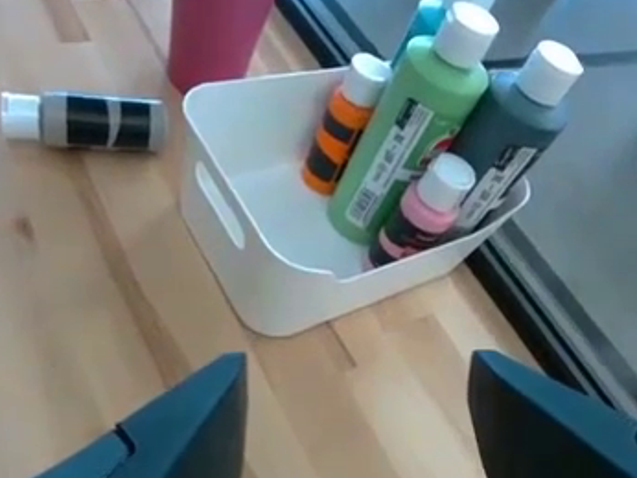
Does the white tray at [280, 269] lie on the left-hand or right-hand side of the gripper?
Left
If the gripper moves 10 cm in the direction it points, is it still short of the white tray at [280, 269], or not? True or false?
True
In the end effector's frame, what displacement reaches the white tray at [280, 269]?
Left: 2.8 cm / down: 4.2 cm / forward: 18.0 cm
